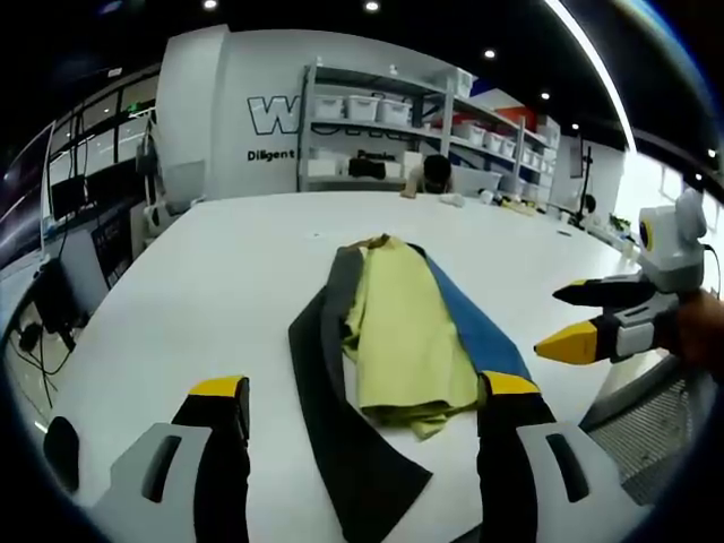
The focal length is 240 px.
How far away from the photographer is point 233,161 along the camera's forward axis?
2080mm

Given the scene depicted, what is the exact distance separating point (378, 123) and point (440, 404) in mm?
2296

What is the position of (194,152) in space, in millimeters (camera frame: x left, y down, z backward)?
(1638, -1130, -1622)

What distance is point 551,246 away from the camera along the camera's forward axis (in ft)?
2.365

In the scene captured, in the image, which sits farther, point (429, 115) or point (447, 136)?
point (429, 115)

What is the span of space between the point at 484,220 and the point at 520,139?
9.960 ft

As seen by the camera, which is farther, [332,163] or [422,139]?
[422,139]

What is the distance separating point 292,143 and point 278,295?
98.38 inches

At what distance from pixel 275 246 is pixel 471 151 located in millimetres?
3695

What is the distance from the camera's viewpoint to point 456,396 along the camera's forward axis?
205mm

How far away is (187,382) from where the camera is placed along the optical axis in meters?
0.178

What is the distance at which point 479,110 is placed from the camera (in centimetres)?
230.9

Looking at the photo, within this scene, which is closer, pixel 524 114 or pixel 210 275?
pixel 210 275

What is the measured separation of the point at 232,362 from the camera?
21.8cm

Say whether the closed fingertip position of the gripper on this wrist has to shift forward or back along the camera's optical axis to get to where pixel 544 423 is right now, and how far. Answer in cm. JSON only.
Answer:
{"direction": "back", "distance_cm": 6.9}

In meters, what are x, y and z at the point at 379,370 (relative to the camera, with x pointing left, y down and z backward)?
(-0.011, 0.089, -0.205)

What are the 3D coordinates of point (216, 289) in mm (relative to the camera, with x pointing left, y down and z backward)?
(243, 28, -333)

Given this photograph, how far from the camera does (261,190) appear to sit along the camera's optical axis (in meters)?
2.361

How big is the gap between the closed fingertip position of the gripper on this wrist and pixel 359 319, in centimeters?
16.3

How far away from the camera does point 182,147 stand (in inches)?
60.55

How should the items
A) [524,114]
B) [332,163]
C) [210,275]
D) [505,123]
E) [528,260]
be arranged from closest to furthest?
1. [210,275]
2. [528,260]
3. [332,163]
4. [505,123]
5. [524,114]

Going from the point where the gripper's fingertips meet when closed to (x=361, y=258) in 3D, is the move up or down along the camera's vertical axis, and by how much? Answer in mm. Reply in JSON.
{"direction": "up", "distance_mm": 73}

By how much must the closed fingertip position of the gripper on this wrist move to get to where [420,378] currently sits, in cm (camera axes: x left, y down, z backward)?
(-5.0, 4.5, -7.2)

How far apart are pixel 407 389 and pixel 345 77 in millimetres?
2623

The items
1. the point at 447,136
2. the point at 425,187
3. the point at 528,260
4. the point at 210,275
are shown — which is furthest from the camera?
the point at 447,136

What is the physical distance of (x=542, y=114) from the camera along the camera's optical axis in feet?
10.558

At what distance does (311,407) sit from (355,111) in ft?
7.472
